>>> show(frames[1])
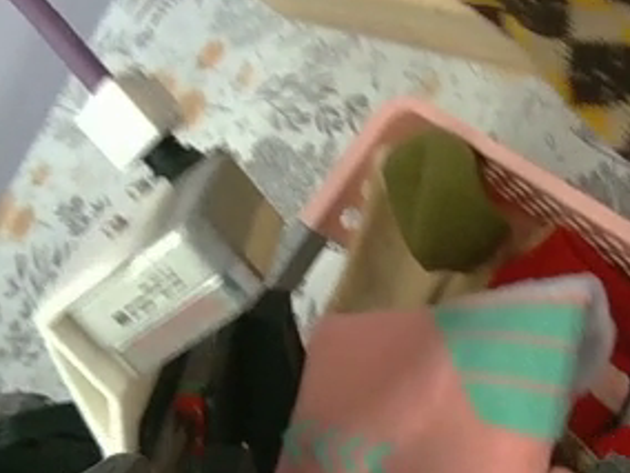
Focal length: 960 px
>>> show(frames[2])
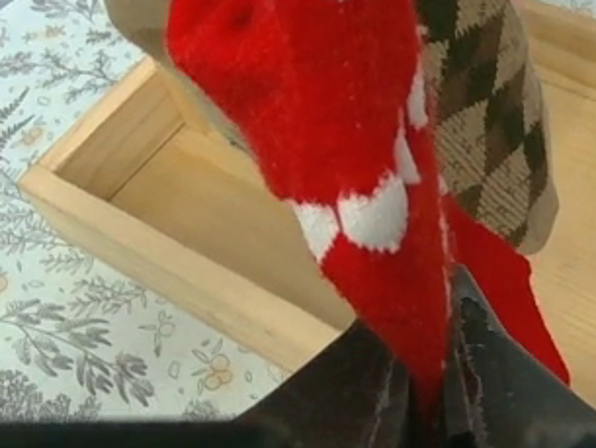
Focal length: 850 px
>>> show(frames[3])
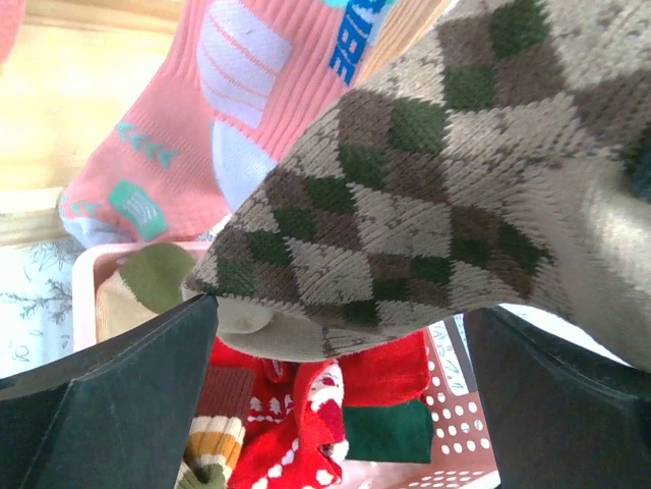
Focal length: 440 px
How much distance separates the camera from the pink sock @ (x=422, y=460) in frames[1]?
28.8cm, roughly.
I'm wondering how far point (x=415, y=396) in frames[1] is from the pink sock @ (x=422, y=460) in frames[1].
Around 2.0cm.
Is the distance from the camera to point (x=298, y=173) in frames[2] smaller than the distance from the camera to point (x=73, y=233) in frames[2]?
Yes
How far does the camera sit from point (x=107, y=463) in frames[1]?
Looks like 13.6cm.
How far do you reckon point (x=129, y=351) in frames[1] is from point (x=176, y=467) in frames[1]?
Looks like 3.4cm.
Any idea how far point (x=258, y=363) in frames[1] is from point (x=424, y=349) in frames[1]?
I'd say 5.5cm.
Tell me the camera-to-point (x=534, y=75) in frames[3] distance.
Around 7.6cm.
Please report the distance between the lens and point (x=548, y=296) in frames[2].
Maybe 39.9cm.
